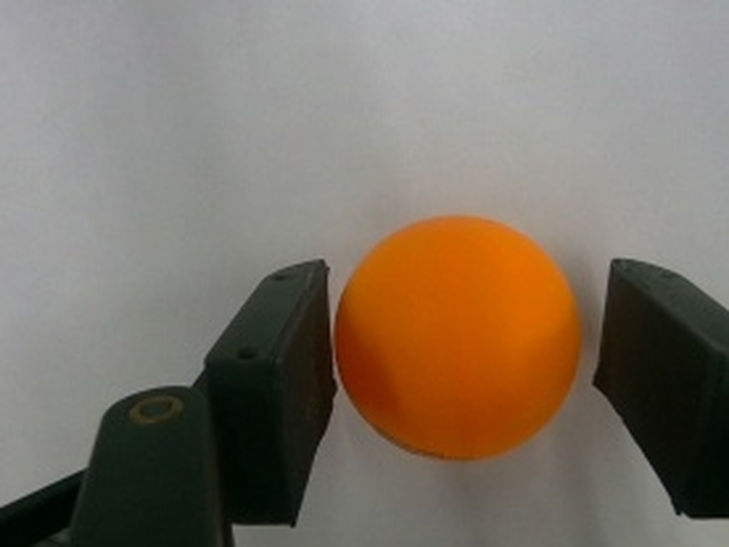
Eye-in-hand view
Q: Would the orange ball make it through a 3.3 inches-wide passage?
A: yes
